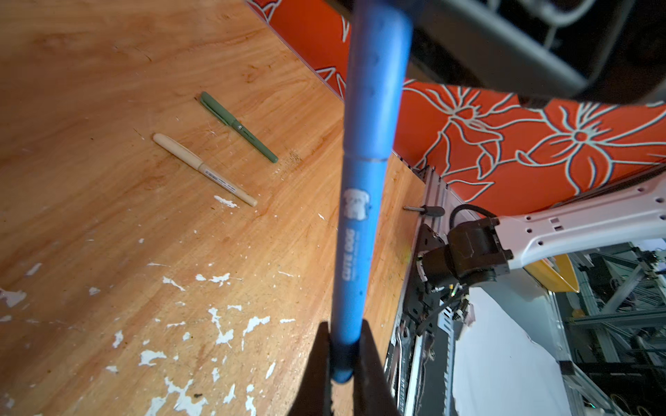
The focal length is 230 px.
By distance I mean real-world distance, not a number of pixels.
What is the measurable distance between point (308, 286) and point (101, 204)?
0.767ft

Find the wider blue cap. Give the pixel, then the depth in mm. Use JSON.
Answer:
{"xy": [375, 91], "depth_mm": 49}

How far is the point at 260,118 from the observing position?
1.293ft

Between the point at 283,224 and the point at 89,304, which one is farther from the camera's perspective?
the point at 283,224

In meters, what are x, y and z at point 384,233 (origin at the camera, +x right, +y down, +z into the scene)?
(0.086, 0.058, 0.435)

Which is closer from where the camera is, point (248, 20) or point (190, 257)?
point (190, 257)

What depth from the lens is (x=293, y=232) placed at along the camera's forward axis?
0.33 meters

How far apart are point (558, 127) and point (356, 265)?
65.3 centimetres

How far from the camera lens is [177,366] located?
210 mm

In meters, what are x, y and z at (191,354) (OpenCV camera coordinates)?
(-0.137, 0.136, 0.219)

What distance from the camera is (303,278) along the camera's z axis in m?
0.31

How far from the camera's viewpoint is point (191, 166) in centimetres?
29.1

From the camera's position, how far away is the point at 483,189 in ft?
2.10

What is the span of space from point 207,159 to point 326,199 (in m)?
0.18

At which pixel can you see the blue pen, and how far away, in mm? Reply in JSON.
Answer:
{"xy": [354, 252], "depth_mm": 64}

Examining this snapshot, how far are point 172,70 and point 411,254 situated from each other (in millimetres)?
486

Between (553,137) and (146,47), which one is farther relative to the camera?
(553,137)

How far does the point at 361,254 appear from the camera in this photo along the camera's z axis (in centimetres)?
6.5

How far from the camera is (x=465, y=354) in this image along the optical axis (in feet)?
1.34

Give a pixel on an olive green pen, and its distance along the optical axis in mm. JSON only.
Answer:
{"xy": [238, 125], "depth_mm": 352}

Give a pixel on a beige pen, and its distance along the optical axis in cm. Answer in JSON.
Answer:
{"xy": [205, 169], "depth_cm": 29.4}
